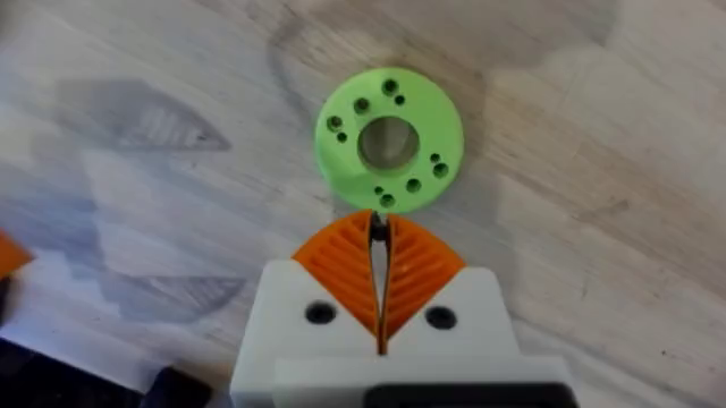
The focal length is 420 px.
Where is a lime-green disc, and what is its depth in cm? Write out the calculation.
Position in the image: (389, 95)
Endpoints: (315, 140), (463, 140)
Span in pixels = 463 - 315 = 148 px
True span: about 8.9 cm
Distance from the camera = focal length * true span / span in pixels = 420 * 8.9 / 148 = 25.3 cm
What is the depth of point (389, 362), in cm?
11.4
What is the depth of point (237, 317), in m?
0.326
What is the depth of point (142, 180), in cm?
28.4
